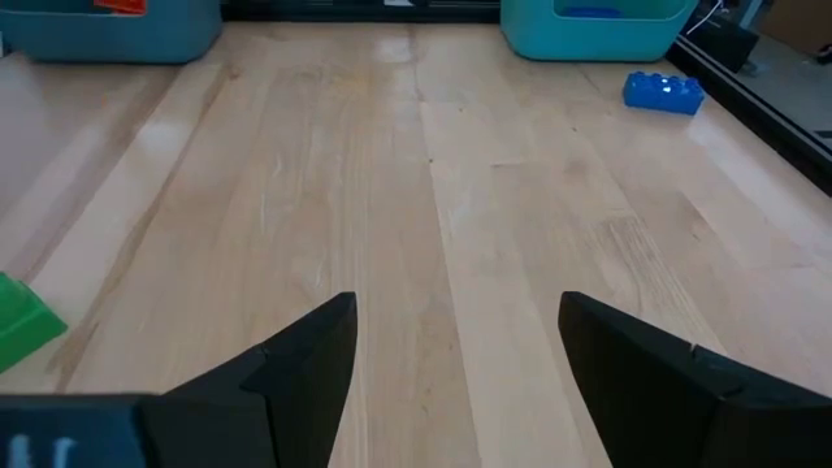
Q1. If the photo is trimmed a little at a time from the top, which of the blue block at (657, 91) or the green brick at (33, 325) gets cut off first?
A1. the blue block

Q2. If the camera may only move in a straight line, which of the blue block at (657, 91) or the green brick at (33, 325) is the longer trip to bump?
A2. the blue block

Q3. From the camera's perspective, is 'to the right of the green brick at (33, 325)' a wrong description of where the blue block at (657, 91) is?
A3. no

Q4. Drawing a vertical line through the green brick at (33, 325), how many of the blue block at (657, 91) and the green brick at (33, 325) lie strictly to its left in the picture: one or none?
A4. none

